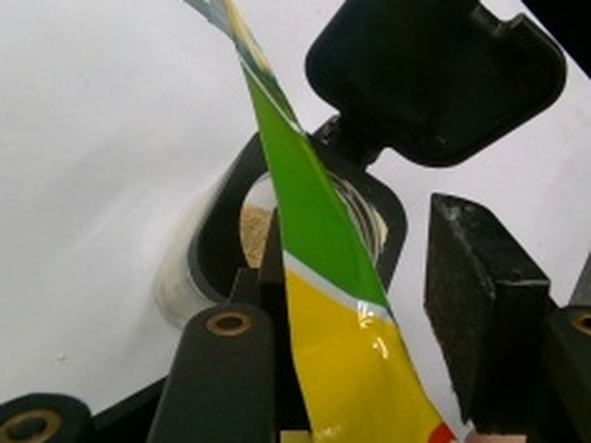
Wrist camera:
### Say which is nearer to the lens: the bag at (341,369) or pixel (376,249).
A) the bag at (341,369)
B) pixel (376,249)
A

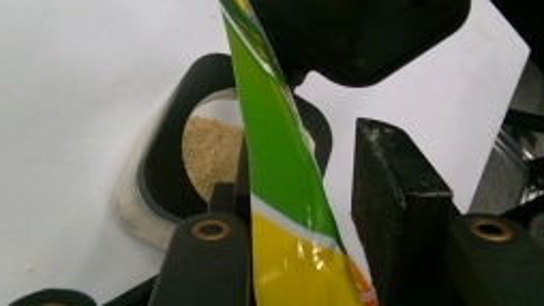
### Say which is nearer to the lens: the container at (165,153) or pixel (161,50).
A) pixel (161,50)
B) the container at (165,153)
B

